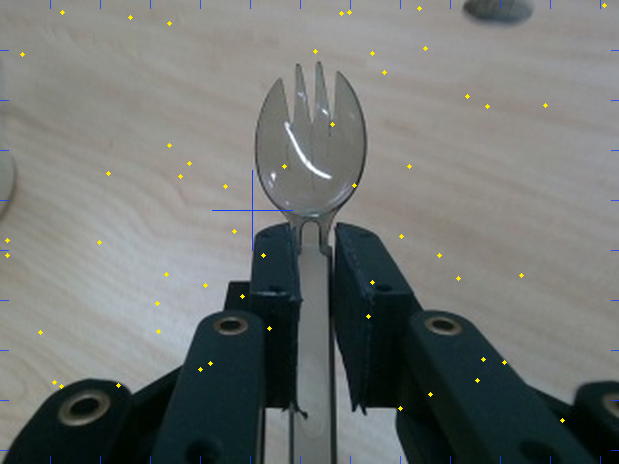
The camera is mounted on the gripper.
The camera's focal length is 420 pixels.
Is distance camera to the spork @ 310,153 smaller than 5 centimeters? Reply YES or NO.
NO
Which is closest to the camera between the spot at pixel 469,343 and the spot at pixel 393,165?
The spot at pixel 469,343
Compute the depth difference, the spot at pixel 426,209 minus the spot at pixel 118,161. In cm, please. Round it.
-3 centimeters
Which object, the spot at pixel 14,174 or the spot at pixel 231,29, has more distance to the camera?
The spot at pixel 231,29
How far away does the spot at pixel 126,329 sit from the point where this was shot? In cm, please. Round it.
19 centimeters
